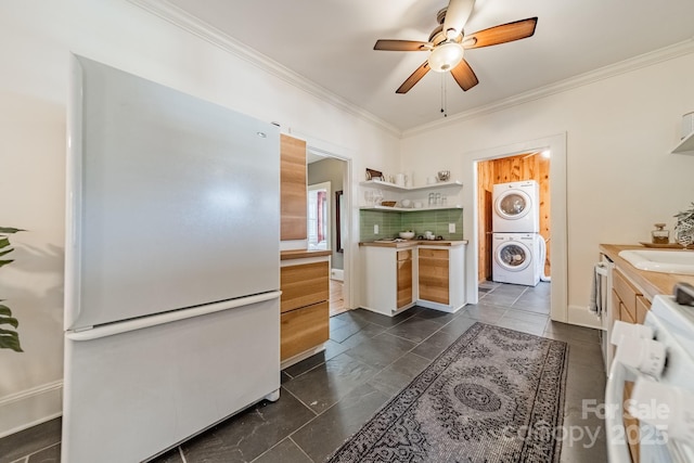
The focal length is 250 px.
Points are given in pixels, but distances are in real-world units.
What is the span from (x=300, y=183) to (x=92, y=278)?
1591 millimetres

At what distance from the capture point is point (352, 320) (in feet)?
9.27

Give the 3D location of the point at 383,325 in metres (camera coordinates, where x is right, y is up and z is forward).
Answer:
(0.39, -1.02, 2.64)

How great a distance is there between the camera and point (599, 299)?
1.99 meters

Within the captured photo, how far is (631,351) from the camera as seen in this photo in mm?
410

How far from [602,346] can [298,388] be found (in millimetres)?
2450

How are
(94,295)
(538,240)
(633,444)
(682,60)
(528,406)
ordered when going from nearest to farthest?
(633,444), (94,295), (528,406), (682,60), (538,240)

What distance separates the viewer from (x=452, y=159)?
11.5ft

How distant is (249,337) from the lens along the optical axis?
1368mm

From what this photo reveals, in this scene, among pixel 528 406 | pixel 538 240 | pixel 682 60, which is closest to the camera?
pixel 528 406

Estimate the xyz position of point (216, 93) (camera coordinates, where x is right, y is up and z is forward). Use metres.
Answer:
(-1.07, 1.13, 2.01)

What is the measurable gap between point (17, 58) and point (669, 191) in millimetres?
4752

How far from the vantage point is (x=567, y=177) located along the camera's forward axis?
2.64 metres

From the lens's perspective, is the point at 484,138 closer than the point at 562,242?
No

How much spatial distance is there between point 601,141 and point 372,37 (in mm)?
2493

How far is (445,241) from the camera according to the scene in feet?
10.7

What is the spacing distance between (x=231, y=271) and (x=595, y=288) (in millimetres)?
2792

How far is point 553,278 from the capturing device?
9.05ft

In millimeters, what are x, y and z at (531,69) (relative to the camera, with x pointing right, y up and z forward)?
(1835, 1604, 2434)

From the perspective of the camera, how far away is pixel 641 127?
2293mm

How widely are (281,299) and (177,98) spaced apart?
4.26ft

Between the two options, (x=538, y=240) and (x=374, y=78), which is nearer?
(x=374, y=78)

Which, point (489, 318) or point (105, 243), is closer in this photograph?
point (105, 243)
